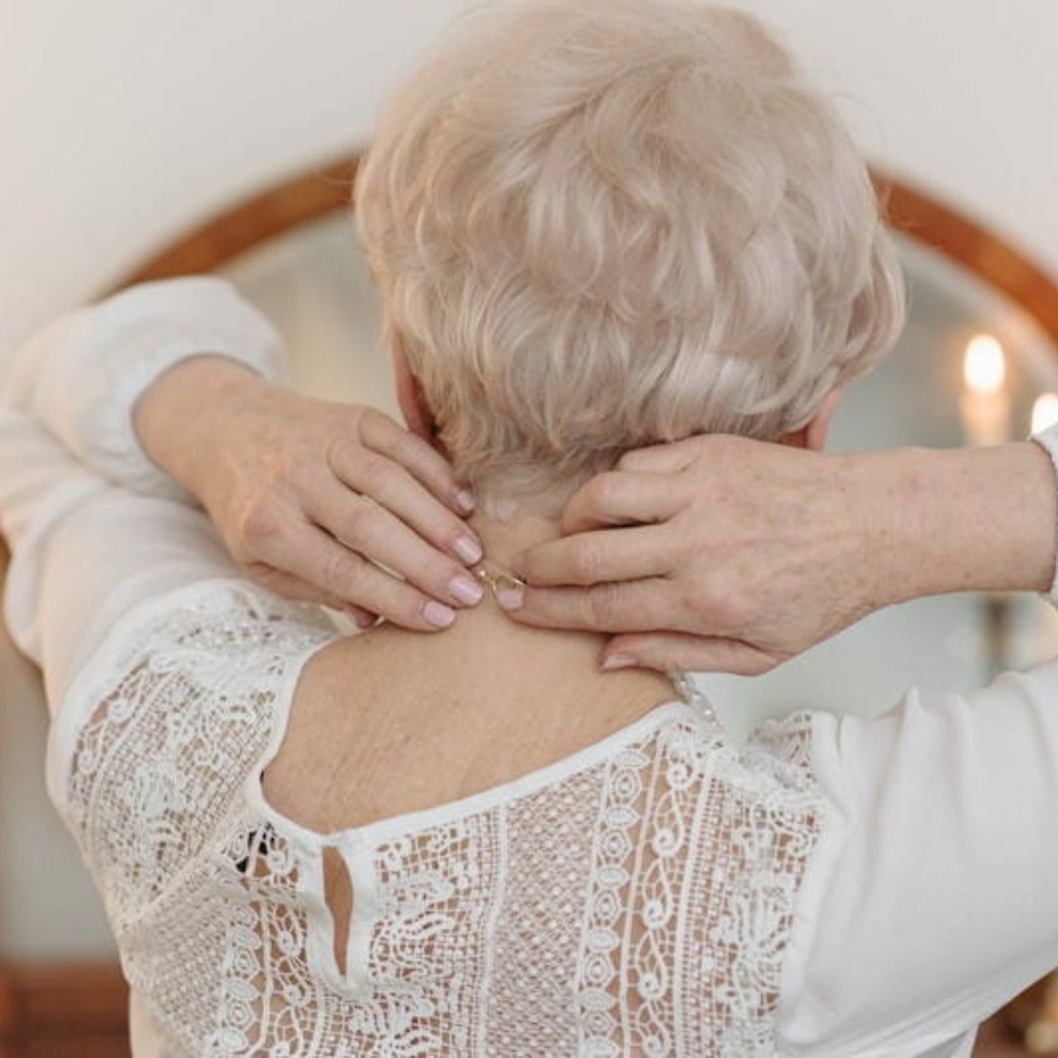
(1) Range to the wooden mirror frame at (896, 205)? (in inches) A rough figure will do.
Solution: 66 in
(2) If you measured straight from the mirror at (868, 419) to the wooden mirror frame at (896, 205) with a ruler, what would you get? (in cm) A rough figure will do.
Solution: 12 cm
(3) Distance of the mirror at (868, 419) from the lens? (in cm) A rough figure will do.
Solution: 163 cm
